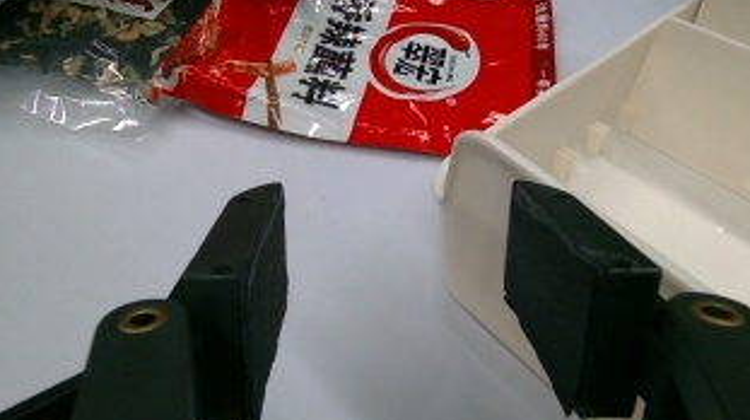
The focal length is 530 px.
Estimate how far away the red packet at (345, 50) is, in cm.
29.0
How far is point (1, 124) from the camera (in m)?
0.292
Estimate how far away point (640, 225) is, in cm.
21.9
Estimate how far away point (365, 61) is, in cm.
30.5
